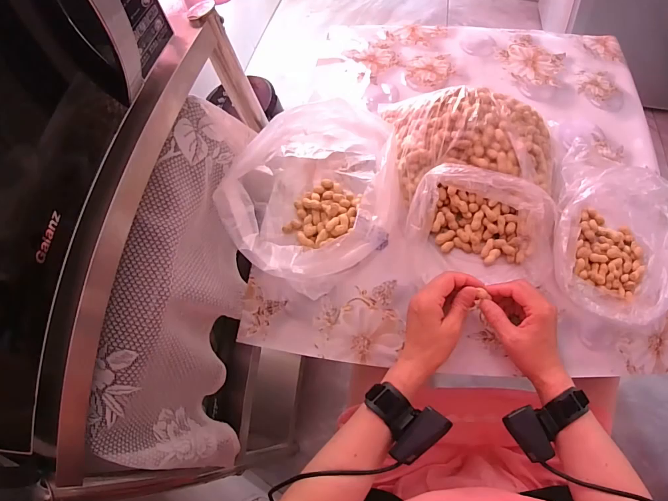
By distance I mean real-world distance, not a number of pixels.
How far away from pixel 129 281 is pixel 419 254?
13.68 inches

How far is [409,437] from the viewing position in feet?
1.290

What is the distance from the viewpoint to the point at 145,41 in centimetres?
35.2

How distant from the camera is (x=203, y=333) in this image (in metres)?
0.542

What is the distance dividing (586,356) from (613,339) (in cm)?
4.8

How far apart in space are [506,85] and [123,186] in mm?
592

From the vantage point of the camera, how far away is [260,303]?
1.794 feet

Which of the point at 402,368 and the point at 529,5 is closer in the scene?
the point at 402,368

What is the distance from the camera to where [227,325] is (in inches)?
26.45

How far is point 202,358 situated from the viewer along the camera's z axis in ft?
1.676

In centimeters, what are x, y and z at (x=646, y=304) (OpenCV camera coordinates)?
(39.6, 8.3, 40.9)

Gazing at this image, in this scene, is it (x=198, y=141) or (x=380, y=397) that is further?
(x=198, y=141)

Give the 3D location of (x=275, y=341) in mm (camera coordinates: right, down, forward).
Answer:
(-78, 118, 522)

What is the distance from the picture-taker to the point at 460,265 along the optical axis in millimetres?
507

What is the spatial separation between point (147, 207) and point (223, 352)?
0.336 meters

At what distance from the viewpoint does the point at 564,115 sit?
0.560 m

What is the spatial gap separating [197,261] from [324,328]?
7.01 inches

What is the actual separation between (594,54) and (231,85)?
655mm

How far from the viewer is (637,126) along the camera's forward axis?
52.1 centimetres

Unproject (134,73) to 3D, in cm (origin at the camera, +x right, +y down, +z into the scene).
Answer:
(-19.6, -15.5, 32.5)
